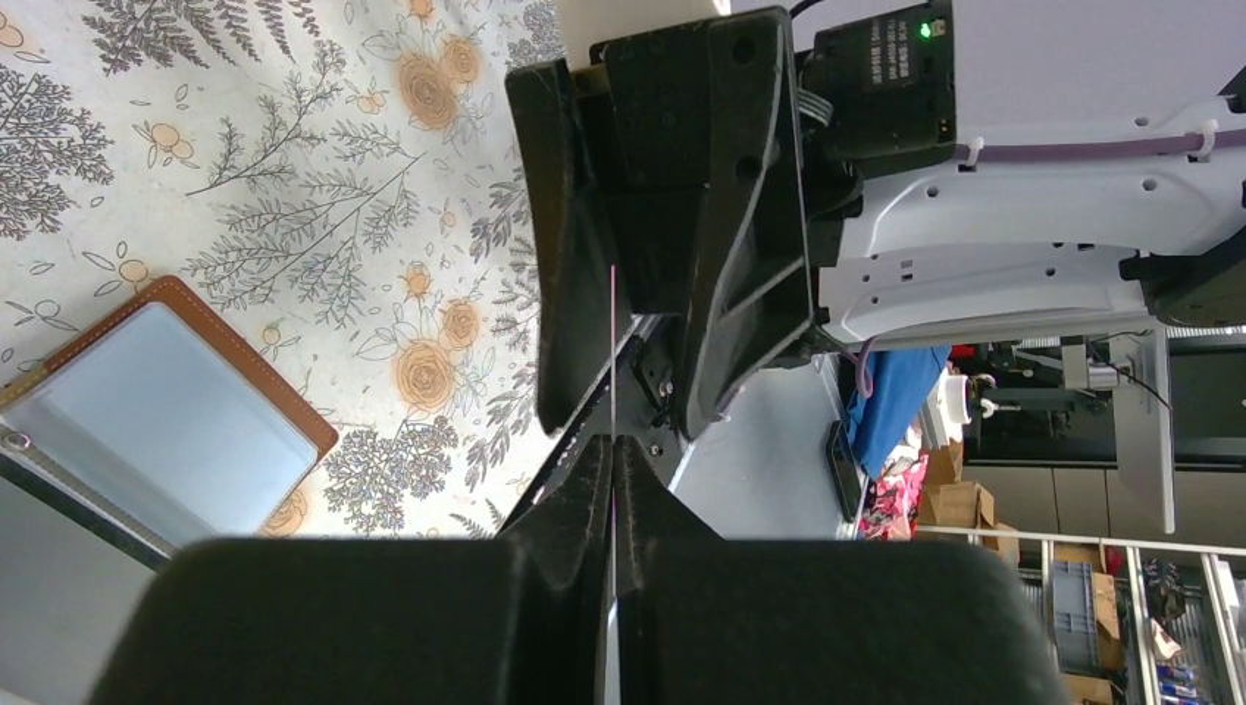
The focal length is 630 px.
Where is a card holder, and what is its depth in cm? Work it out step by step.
Pixel: (157, 419)
Edge pixels: (70, 343), (260, 523)
Size in the image = sqrt((260 - 70)**2 + (523 - 343)**2) = 262 px
Actual size ~ 9.9 cm
Distance from the camera = focal length * actual size / size in the image = 630 * 9.9 / 262 = 23.8 cm
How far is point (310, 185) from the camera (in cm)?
31.7
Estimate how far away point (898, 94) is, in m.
0.24
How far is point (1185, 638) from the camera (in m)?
3.22
